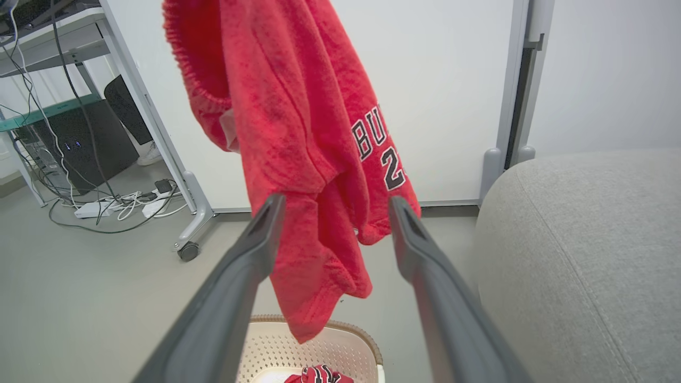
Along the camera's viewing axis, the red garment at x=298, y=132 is 12.8 centimetres out.
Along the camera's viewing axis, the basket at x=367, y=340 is 39.8 centimetres out.
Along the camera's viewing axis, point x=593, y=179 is 32.2 centimetres out.
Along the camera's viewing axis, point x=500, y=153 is 68.0 centimetres out.
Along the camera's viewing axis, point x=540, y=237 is 29.9 centimetres out.
